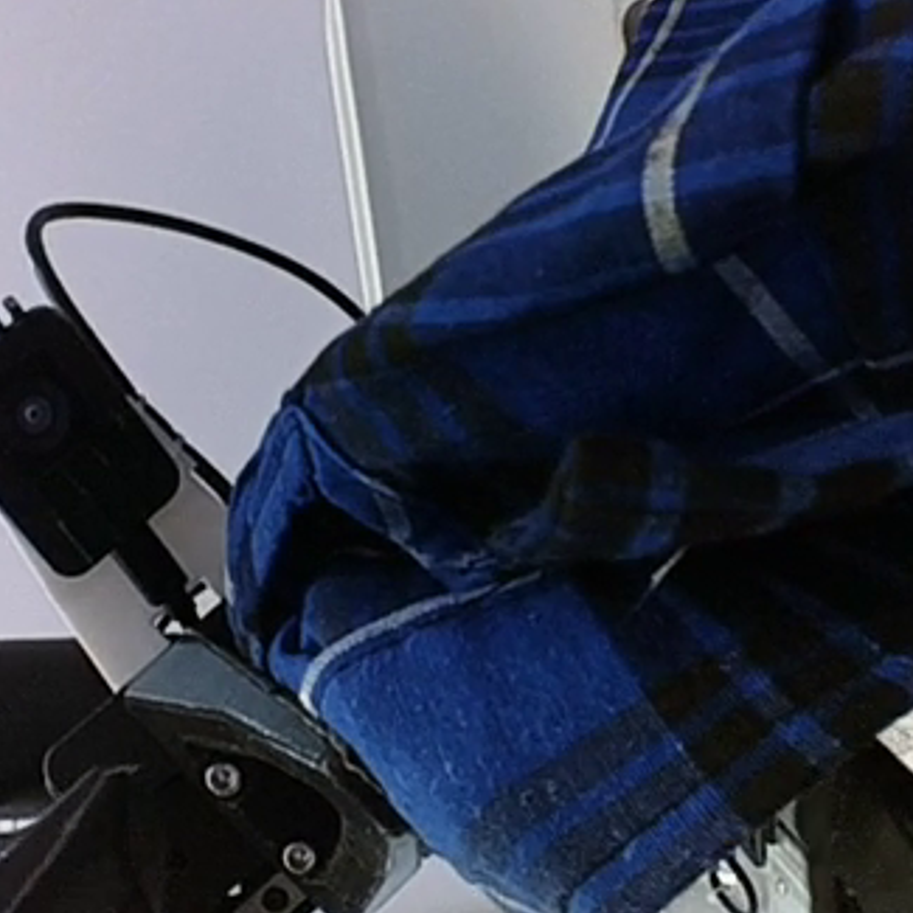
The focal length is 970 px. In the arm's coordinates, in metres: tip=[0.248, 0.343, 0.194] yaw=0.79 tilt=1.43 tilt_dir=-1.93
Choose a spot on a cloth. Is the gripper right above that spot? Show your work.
Cloth: at (670, 523)
Spot straight below the gripper: (460, 816)
Gap right in the picture ≈ -0.017 m (measured in the arm's xy plane; from this camera angle, the point appears right of the landing spot)
Gap up in the picture ≈ 0.030 m
Picture right, in the arm's axes = (cos(yaw), sin(yaw)) = (cos(0.79), sin(0.79)) = (0.704, 0.710)
Picture up, in the arm's axes = (-sin(yaw), cos(yaw)) = (-0.710, 0.704)
Move = gap right · picture right + gap up · picture up = -0.017 · (0.704, 0.710) + 0.030 · (-0.710, 0.704) = (-0.033, 0.009) m
Target = tip + move = (0.248, 0.343) + (-0.033, 0.009) = (0.215, 0.352) m
Distance to move = √((-0.033)² + 0.009²) = 0.034 m
Lined up (within 0.02 m)? 0.034 ≥ 0.02, so no
